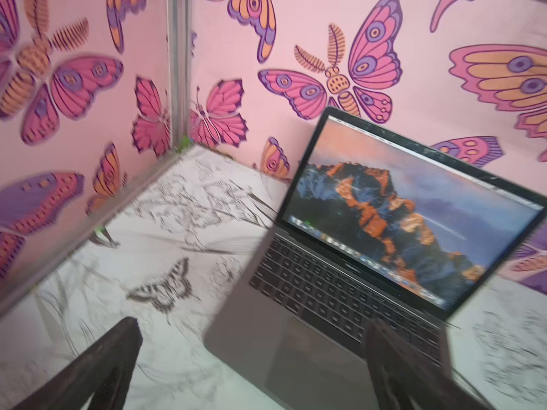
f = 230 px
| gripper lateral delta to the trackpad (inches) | right 3.0 |
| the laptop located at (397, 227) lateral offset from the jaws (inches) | right 8.5 |
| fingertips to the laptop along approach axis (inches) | 9.0 |
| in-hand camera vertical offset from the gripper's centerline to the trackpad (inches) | down 8.3 |
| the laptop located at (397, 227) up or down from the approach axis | down |
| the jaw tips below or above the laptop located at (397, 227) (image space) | below |
